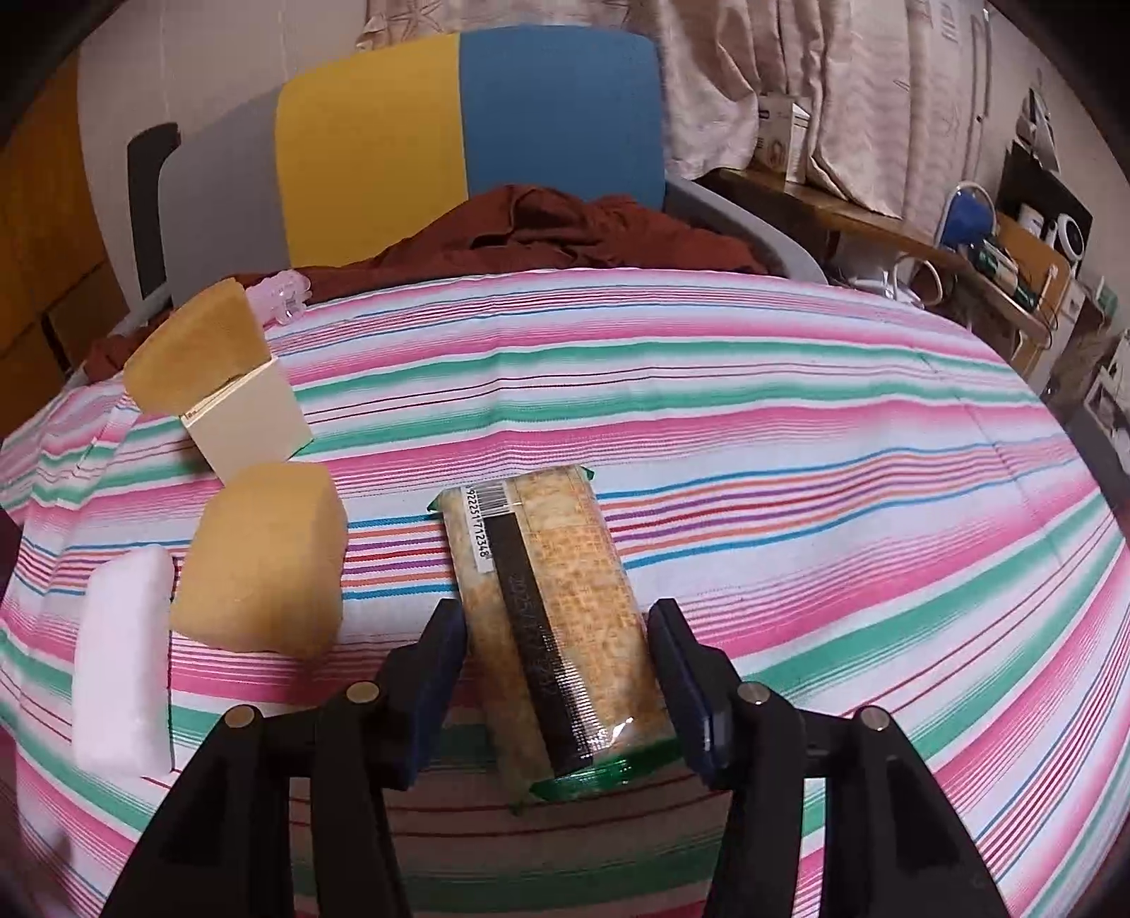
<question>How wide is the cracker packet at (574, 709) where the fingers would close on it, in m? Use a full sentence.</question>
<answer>The estimated width of the cracker packet at (574, 709) is 0.047 metres.</answer>
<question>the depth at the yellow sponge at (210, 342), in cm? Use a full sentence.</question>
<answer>The camera sees the yellow sponge at (210, 342) at a depth of 12.0 centimetres.</answer>
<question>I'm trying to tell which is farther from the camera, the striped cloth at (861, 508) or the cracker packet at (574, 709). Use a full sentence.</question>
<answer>In terms of distance to the camera, between the striped cloth at (861, 508) and the cracker packet at (574, 709) the larger belongs to the striped cloth.</answer>
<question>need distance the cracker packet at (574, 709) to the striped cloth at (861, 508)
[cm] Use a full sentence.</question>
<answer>Between the cracker packet at (574, 709) and the striped cloth at (861, 508), the distance is 14.7 centimetres.</answer>
